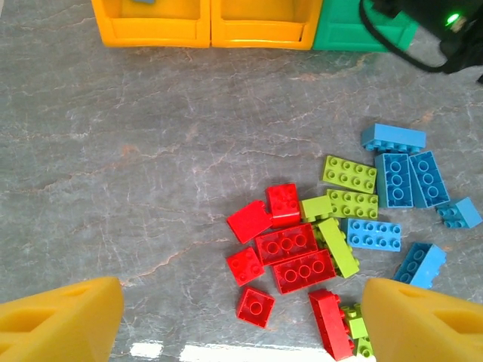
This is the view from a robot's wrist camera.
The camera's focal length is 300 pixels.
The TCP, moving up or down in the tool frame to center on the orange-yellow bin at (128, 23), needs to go 8.8 centimeters up.
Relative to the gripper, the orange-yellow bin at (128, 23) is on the left.
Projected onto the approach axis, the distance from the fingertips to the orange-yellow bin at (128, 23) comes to 29.2 centimeters.
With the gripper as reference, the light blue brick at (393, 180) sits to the right.
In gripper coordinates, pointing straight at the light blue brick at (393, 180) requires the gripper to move down.
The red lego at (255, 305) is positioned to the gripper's right.
